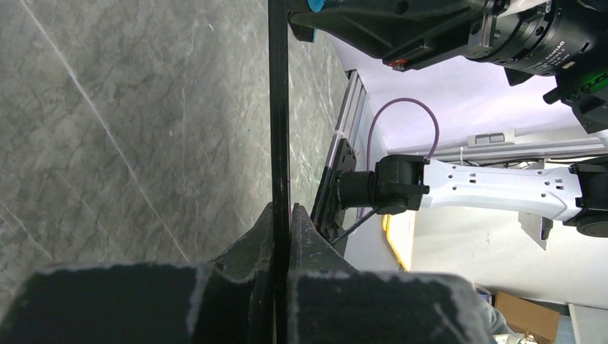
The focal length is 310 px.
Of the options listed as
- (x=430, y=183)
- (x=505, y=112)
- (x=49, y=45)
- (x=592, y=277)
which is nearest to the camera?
(x=49, y=45)

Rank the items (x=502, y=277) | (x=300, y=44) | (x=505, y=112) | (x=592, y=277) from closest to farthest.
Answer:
(x=300, y=44)
(x=505, y=112)
(x=592, y=277)
(x=502, y=277)

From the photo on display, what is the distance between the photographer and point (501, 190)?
42.5 centimetres

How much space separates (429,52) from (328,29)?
3.00 inches

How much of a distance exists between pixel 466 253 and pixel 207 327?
2.056 metres

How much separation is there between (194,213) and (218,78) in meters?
0.144

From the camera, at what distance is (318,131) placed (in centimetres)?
52.1

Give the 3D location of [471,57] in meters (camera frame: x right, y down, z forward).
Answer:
(0.122, -0.084, 0.222)

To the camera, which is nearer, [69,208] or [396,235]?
[69,208]

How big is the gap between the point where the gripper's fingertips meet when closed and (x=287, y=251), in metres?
0.059

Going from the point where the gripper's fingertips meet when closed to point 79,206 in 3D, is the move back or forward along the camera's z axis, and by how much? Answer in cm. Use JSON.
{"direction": "forward", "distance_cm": 5.9}

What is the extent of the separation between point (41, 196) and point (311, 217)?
0.347m

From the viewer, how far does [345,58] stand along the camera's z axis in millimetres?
661

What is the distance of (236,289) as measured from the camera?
0.138 feet

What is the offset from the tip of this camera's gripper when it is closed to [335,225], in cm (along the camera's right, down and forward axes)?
(5.9, 6.8, 36.3)

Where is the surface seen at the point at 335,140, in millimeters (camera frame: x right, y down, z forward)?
(60, -61, 572)

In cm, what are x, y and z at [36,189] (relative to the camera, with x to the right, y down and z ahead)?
(-16.5, 1.0, 18.9)

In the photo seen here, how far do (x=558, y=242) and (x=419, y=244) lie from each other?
0.652 m

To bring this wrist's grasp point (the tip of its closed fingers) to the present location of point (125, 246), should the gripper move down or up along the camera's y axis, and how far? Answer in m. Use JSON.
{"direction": "down", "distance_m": 0.038}

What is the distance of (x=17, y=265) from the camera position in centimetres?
17.9

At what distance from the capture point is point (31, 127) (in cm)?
18.9

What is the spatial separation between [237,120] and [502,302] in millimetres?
2519

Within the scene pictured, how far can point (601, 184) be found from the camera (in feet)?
1.294

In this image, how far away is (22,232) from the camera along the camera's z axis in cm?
18.2

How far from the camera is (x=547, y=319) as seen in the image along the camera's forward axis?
2.023 m

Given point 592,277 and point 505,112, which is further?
point 592,277

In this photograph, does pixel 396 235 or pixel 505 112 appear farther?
pixel 396 235
